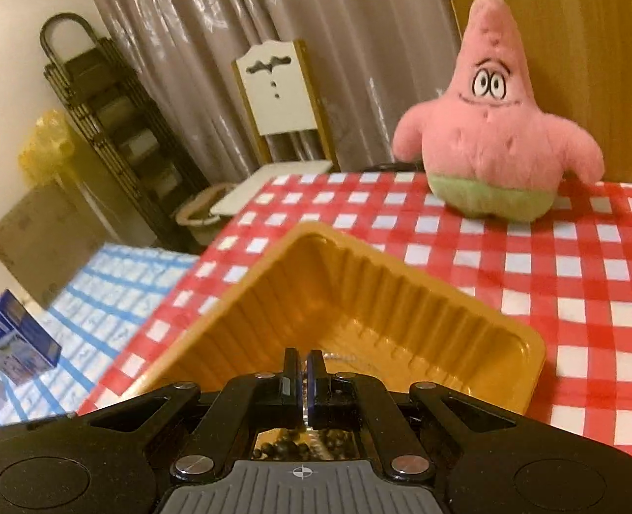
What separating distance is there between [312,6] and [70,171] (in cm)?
134.4

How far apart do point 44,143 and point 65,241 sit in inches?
22.24

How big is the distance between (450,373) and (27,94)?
2219 millimetres

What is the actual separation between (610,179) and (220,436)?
513 millimetres

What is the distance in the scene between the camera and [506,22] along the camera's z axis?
273mm

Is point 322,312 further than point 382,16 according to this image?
No

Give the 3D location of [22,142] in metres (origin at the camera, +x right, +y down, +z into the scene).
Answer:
(-1.529, -0.622, 1.414)

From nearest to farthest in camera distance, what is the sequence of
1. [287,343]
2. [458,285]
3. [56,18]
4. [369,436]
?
[369,436] < [287,343] < [458,285] < [56,18]

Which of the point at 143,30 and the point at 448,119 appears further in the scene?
the point at 143,30

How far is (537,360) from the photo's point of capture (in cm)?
20.2

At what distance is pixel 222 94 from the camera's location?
1.61 m

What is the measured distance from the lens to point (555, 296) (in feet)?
0.92

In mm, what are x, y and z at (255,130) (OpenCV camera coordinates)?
(-263, -564, 1556)

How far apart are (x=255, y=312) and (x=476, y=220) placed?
10.74 inches

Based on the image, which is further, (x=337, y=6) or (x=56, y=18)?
(x=56, y=18)

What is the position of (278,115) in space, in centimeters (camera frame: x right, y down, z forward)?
(-15.2, -58.5, 144.6)

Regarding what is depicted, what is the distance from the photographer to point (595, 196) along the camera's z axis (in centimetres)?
34.4

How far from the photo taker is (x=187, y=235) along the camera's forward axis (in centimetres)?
199.4

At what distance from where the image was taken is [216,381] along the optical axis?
25.4 cm

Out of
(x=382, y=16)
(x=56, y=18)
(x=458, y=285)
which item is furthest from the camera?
(x=56, y=18)

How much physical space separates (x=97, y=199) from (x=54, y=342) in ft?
3.25

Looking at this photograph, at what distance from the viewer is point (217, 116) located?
168.7 centimetres

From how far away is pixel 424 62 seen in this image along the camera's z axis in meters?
1.13
